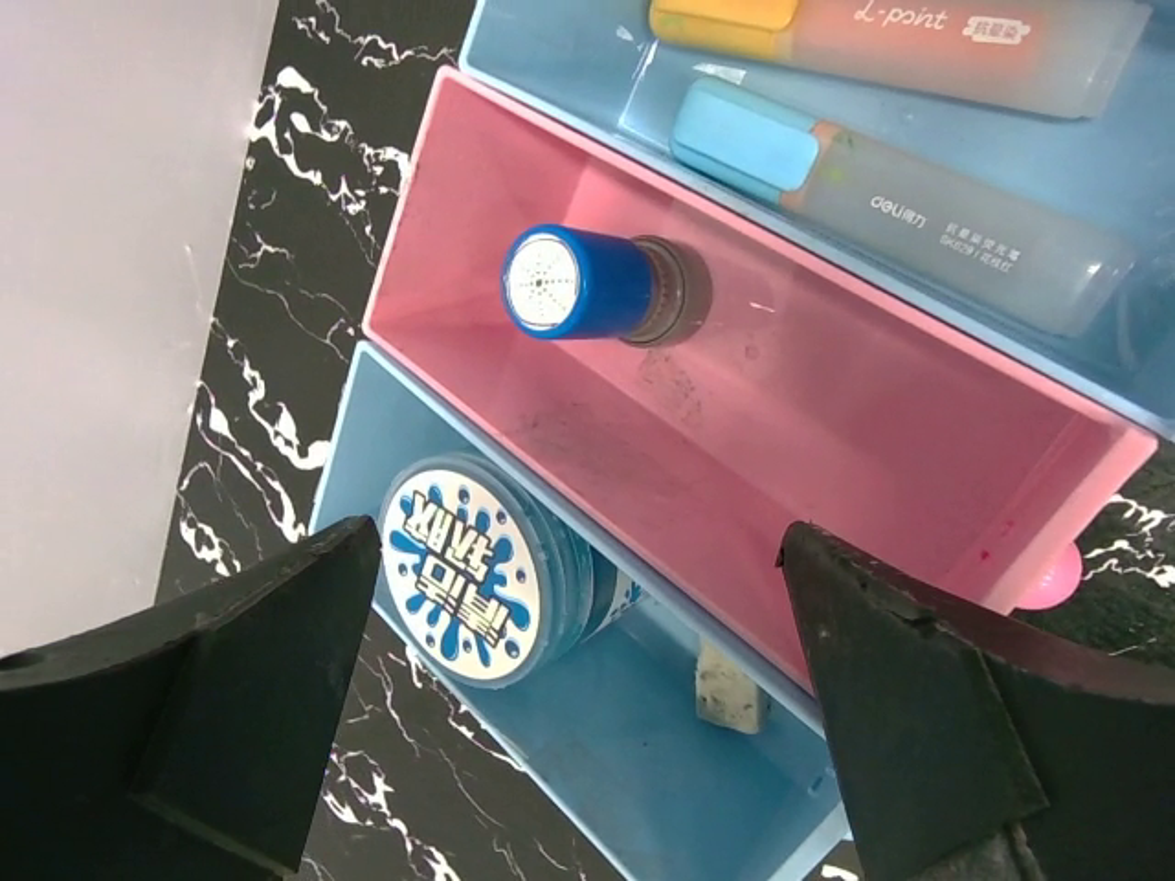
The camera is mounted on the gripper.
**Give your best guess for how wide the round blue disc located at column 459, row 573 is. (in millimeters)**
65 mm

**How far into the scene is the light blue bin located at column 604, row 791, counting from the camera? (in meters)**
0.19 m

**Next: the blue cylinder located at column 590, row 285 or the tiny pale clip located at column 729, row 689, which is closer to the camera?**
the blue cylinder

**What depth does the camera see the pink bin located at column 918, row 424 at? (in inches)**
7 in

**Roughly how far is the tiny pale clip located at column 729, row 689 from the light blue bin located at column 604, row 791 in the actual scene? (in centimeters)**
5 cm

